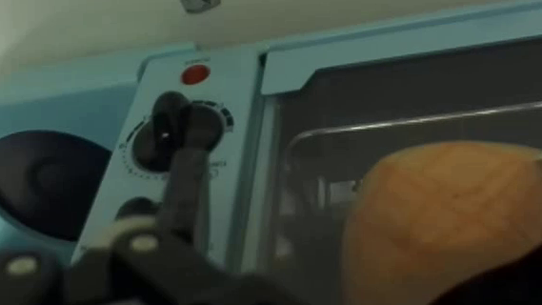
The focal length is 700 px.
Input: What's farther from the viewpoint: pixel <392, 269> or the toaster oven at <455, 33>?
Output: The toaster oven at <455, 33>.
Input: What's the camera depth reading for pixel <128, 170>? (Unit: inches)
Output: 10.4 in.
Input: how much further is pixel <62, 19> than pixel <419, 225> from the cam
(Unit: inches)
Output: 5.2 in.
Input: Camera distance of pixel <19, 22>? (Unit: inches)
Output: 13.6 in.
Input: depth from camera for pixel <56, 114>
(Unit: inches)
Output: 12.9 in.
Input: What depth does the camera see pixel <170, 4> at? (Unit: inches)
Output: 13.0 in.
